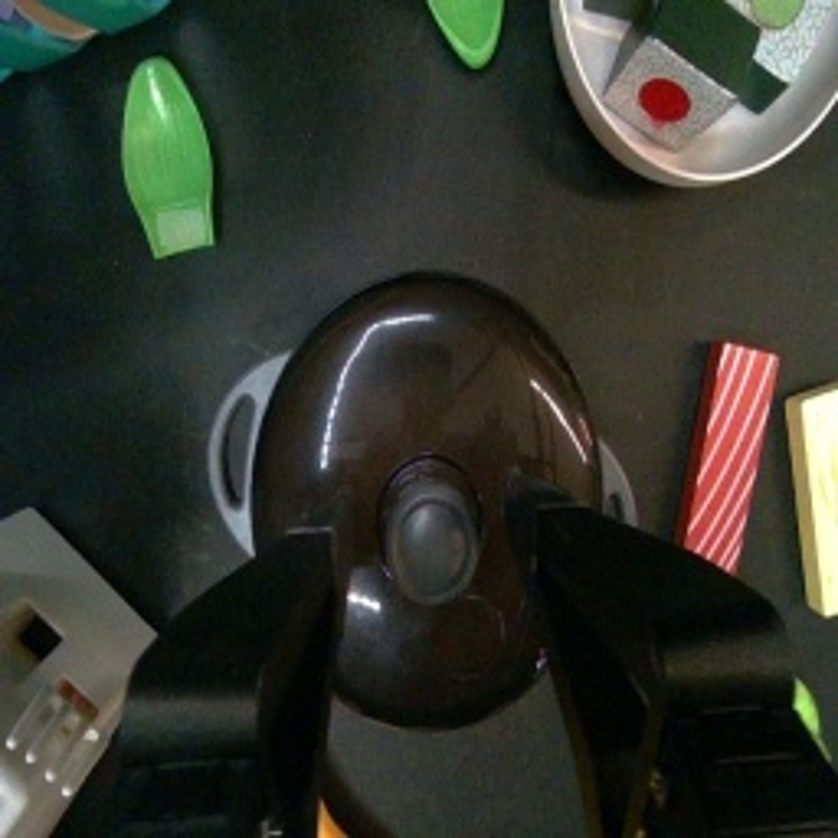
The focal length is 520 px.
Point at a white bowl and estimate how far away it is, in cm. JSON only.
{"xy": [744, 145], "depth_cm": 20.4}
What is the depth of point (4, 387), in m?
0.22
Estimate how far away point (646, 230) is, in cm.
22.0
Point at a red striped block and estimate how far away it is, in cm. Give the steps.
Pixel: (738, 387)
Edges: (693, 450), (757, 463)
Size in pixels = √((757 − 693)² + (463 − 450)²) = 65 px
Real size ≈ 2.8 cm
Depth = focal length × real size / size in pixels = 520 × 2.8 / 65 = 22.4 cm
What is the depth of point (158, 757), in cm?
6.9
